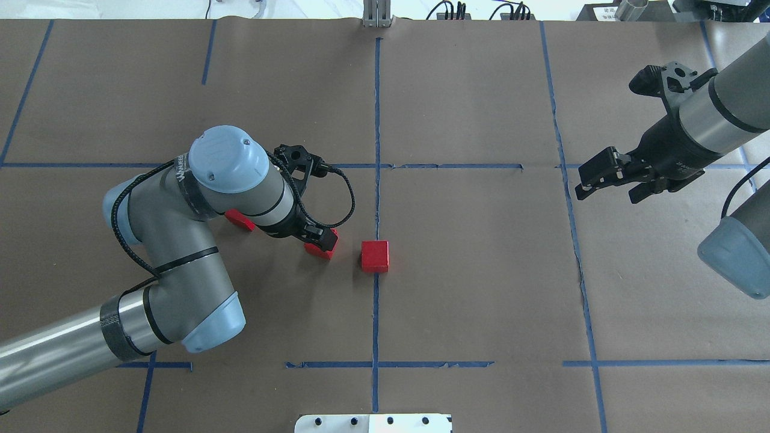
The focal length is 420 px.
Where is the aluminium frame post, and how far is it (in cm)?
(376, 13), 99.0 cm
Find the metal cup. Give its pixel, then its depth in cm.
(627, 10), 107.8 cm
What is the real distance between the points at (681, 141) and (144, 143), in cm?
96.1
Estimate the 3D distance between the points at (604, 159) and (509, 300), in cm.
35.6
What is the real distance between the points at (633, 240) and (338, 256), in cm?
58.8
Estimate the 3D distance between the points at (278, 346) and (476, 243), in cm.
42.4
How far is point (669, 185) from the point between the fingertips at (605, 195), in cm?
8.0
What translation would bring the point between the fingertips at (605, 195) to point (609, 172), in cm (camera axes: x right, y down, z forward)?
-4.1, -2.6, -8.9
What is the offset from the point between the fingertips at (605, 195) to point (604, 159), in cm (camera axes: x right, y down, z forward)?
-4.9, -4.2, -9.2
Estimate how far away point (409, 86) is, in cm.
97.4
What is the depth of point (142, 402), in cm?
73.1
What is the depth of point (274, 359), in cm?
75.9
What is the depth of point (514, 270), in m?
0.820
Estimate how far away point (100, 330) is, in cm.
46.5
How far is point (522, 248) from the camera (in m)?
0.836
